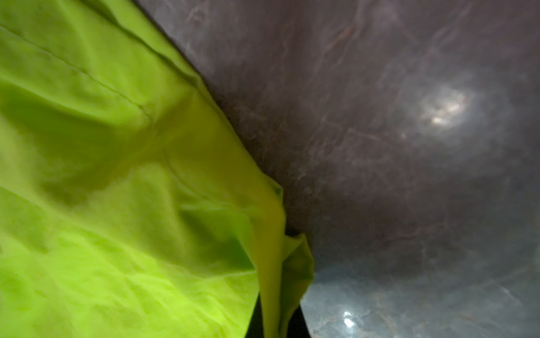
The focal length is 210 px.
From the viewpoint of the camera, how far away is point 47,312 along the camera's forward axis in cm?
17.4

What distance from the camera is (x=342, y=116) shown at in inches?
2.34

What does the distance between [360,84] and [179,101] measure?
0.057 meters

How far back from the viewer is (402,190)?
0.208ft

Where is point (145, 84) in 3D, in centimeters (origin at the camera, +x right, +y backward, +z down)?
(-4.3, -7.3, -2.8)

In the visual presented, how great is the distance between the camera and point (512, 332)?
0.074 meters

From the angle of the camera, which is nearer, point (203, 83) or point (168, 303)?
point (203, 83)

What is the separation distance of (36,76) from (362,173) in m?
0.129

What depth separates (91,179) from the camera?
9.3cm

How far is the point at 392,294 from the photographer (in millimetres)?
82

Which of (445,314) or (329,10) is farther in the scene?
(445,314)

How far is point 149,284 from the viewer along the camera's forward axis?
0.119 metres

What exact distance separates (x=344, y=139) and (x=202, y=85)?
48 mm

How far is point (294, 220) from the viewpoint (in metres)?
0.081

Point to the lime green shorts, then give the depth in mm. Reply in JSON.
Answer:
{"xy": [92, 208], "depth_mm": 96}

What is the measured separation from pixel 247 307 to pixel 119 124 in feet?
0.307

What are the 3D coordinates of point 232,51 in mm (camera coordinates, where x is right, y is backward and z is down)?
(-11, -61, -32)

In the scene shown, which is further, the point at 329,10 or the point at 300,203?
the point at 300,203
